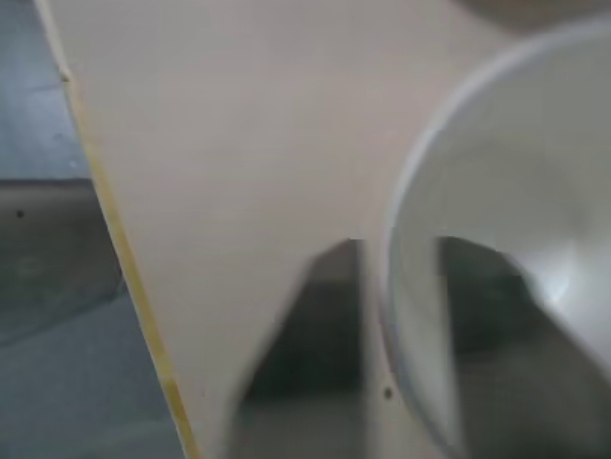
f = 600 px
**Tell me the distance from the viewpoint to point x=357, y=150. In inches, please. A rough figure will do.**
Maybe 7 inches.

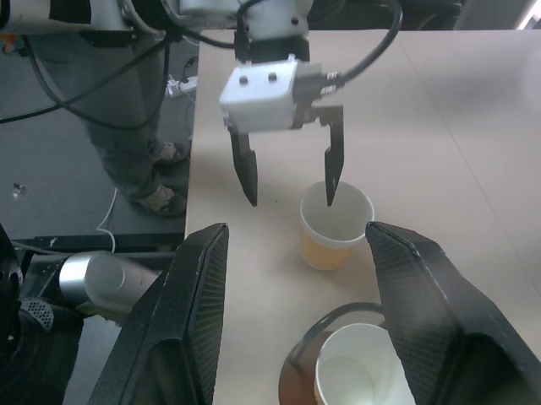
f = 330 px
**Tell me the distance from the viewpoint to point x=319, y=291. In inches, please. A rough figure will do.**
Maybe 14 inches.

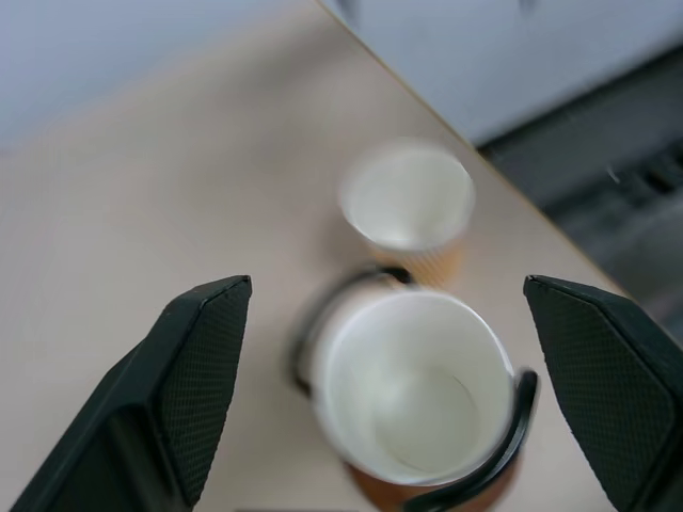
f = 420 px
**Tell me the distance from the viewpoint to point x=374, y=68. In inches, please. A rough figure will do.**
Maybe 17 inches.

